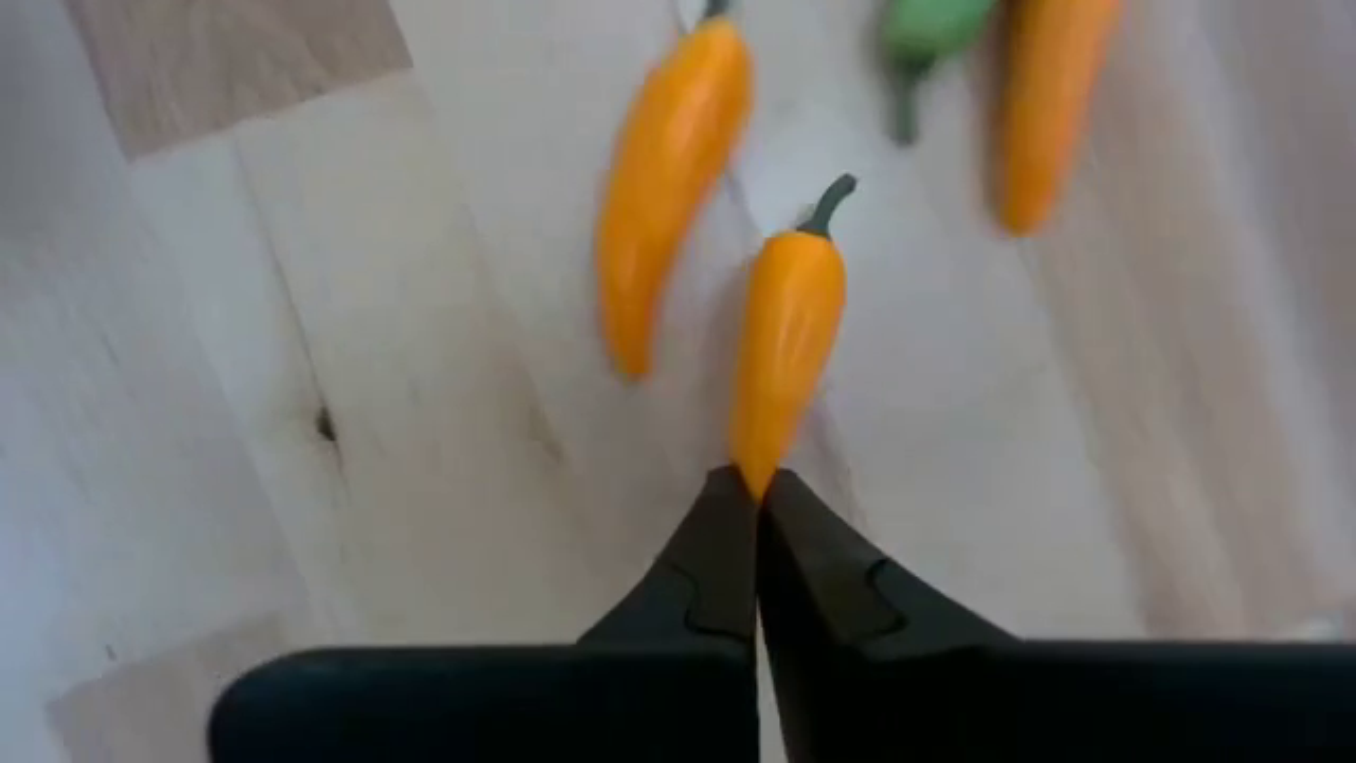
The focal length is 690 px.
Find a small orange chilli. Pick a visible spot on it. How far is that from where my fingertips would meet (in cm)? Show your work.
Where the fingertips would meet: pixel (752, 503), depth ~ 10.9 cm
Small orange chilli: pixel (789, 318), depth ~ 9.9 cm
Forward = object depth - fingertip depth = 9.9 - 10.9 = -1.0 cm
Right of the fingertips ~ 0.4 cm
Down from the fingertips ~ -2.8 cm
Total distance = sqrt(forward**2 + right**2 + down**2) = sqrt((-1.0)**2 + 0.4**2 + (-2.8)**2) = 3.0 cm
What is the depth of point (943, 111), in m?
0.116
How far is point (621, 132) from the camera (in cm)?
11.2
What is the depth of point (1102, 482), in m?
0.121
